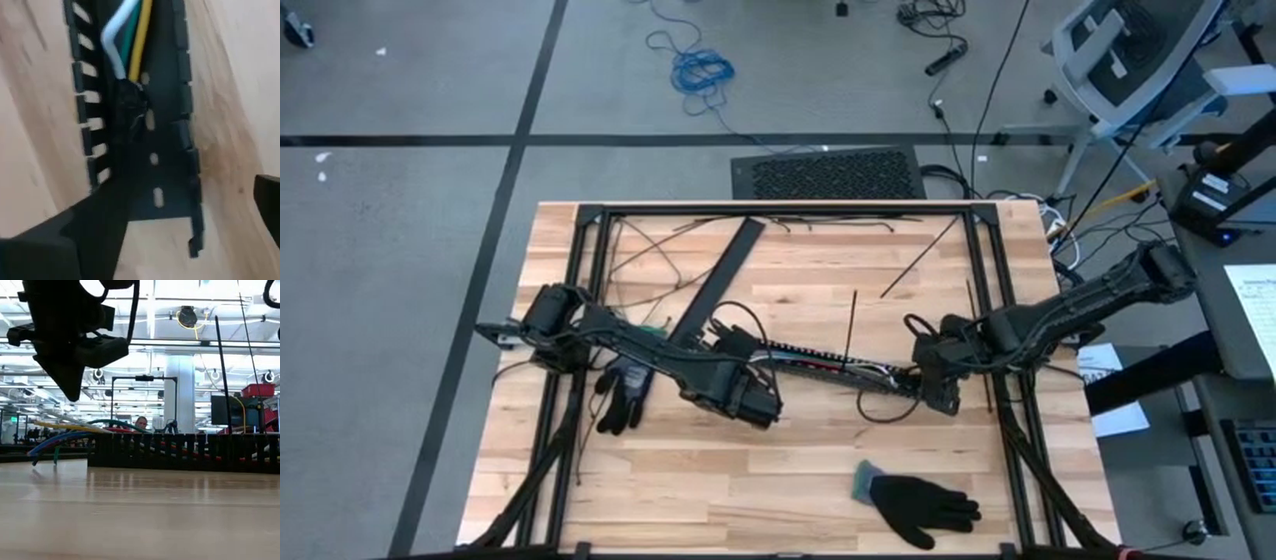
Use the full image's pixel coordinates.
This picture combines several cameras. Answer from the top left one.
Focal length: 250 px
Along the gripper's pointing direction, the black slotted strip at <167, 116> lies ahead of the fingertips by five centimetres.
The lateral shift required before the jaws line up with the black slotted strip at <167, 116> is one centimetre to the left.
